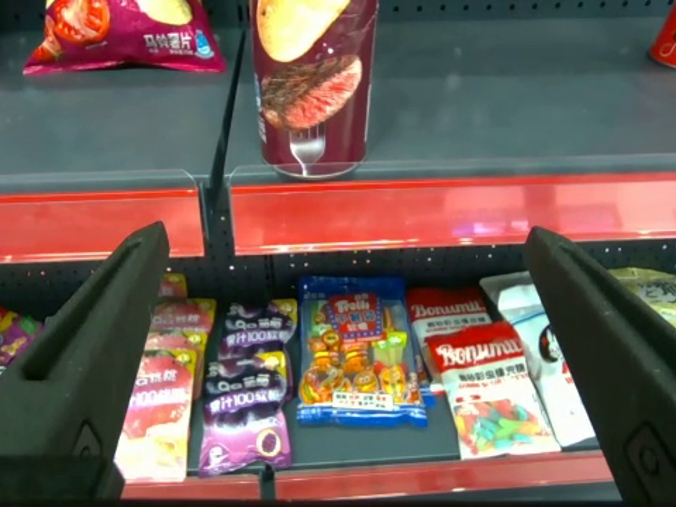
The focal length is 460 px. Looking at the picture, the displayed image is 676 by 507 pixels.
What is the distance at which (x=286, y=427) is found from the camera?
0.562 metres

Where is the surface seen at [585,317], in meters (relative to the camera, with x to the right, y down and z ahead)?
(0.053, 0.014, 0.101)

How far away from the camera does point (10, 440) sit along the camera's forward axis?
64 mm

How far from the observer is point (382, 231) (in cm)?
27.6

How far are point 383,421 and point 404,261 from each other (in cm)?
25.3

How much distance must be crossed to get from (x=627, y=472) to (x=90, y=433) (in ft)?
0.319

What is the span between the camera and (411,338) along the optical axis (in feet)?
2.157

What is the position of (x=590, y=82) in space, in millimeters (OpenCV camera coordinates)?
(210, -143, 396)

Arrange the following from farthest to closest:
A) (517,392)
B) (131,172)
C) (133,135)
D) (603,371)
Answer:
(517,392) > (133,135) > (131,172) > (603,371)

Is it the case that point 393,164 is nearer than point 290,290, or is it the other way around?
point 393,164

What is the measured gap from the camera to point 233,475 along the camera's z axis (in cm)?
52.9

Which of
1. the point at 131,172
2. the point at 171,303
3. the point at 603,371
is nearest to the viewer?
the point at 603,371

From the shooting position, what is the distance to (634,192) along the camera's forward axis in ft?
0.950

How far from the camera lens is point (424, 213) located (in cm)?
27.7

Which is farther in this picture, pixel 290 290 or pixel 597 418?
pixel 290 290

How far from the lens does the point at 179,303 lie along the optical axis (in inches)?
27.20

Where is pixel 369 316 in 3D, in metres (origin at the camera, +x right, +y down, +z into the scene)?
(0.045, 0.091, 0.668)

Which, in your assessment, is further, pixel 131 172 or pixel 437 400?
pixel 437 400

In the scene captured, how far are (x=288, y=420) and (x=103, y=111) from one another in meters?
0.410

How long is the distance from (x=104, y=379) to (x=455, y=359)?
58.7 centimetres

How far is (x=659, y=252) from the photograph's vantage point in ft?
2.588

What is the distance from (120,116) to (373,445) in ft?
1.486

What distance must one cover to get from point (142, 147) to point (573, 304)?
26.9cm
